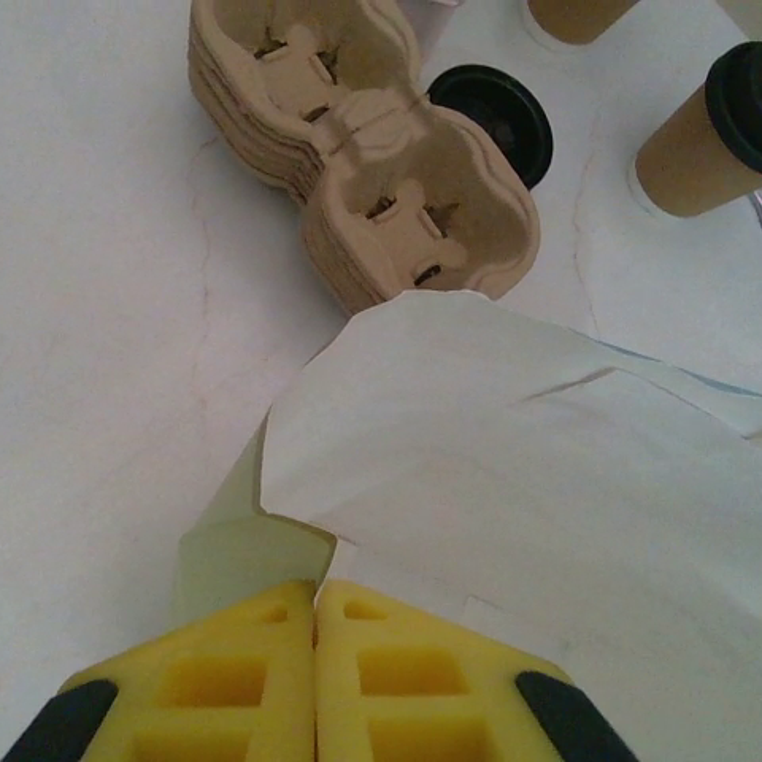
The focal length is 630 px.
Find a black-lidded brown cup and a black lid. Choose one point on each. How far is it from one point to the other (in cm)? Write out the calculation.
Black-lidded brown cup: pixel (740, 134), depth ≈ 36.1 cm
Black lid: pixel (758, 88), depth ≈ 35.6 cm
Gap in the image plane ≈ 2.5 cm
Depth gap = 36.1 − 35.6 = 0.5 cm
Total distance = √(gap in the image plane² + depth gap²) = √(2.5² + 0.5²) = 2.5 cm
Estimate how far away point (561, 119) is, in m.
0.451
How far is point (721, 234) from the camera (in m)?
0.465
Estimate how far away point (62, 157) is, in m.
0.358
